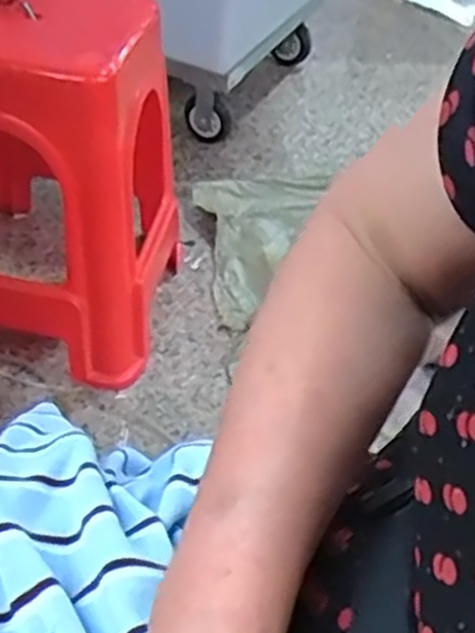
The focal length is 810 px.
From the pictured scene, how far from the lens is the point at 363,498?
0.338 metres

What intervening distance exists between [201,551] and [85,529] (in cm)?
11.1

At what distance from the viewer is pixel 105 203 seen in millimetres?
1199

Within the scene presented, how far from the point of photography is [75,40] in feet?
3.799

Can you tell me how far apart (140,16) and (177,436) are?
2.082 ft

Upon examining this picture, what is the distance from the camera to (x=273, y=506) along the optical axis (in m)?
0.275

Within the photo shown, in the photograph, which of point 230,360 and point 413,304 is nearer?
point 413,304

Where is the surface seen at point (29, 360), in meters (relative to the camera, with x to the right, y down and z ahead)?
(-0.354, 0.074, 1.363)

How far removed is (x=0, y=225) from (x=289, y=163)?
693 mm

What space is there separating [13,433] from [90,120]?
0.771m

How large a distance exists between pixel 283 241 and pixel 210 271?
17.4 centimetres

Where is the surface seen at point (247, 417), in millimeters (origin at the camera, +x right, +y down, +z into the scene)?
(4, 38, 304)

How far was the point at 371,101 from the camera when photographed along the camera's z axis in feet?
7.388

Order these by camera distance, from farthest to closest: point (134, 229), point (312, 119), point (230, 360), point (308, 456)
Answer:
1. point (312, 119)
2. point (230, 360)
3. point (134, 229)
4. point (308, 456)

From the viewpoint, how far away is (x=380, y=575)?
0.934 feet

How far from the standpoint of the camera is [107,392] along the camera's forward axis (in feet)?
4.344

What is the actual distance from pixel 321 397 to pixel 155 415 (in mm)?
1016

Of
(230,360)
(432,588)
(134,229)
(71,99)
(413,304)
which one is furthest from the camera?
(230,360)

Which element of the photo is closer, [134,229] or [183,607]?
[183,607]

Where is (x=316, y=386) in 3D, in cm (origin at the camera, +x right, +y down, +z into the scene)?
(2.9, 2.7, 30.5)

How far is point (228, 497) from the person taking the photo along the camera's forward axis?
0.922ft

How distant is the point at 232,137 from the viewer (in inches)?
78.50

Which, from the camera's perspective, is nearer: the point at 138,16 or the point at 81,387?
the point at 138,16
